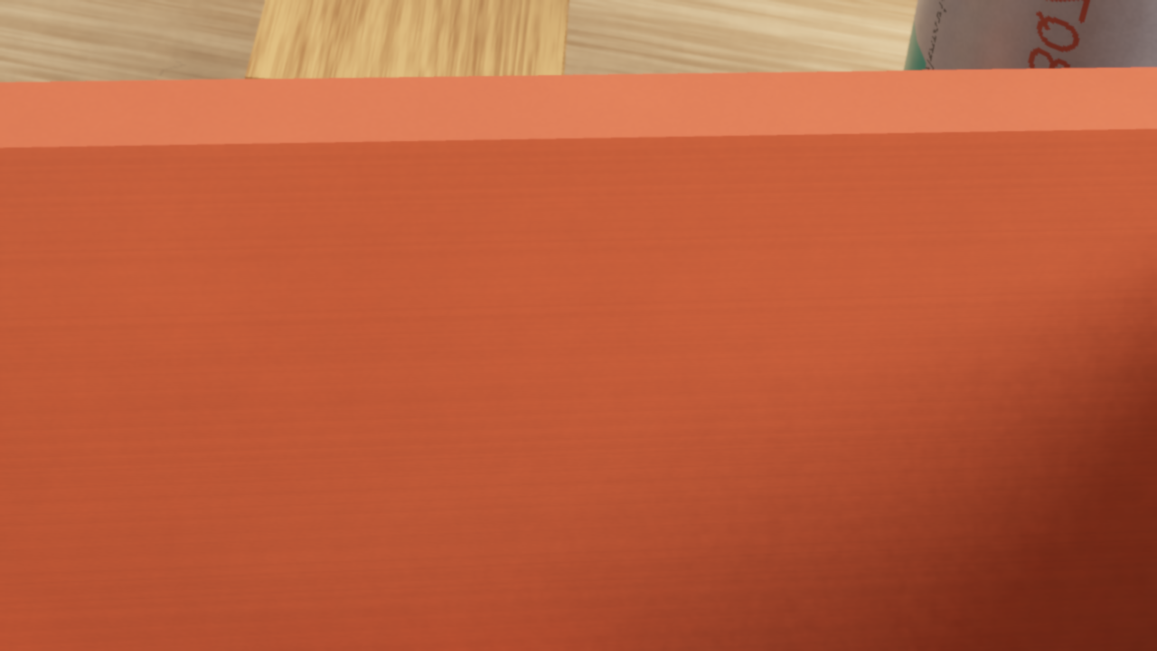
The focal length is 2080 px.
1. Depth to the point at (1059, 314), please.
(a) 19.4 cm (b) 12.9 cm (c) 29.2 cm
(c) 29.2 cm
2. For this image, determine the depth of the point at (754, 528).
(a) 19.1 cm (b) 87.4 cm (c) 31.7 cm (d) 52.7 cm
(c) 31.7 cm
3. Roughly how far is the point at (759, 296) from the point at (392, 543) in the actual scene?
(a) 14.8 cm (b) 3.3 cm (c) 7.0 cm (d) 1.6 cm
(c) 7.0 cm
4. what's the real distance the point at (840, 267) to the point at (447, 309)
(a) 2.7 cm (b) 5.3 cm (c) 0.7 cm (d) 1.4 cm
(b) 5.3 cm
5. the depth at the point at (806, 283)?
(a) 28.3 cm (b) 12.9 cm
(a) 28.3 cm
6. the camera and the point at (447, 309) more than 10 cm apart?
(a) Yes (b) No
(a) Yes
